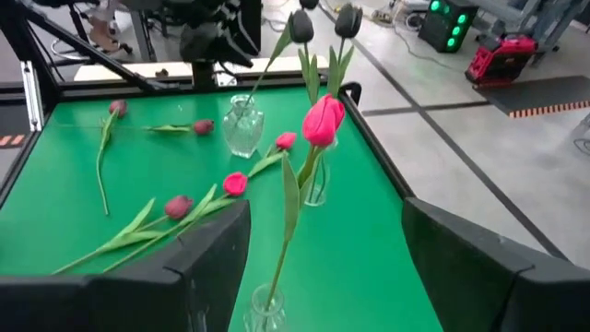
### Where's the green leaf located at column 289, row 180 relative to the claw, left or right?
Left.

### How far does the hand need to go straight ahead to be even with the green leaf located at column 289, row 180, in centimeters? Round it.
About 16 centimeters.

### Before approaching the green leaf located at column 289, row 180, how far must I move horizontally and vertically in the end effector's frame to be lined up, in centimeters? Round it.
1 centimeter left, 6 centimeters down.

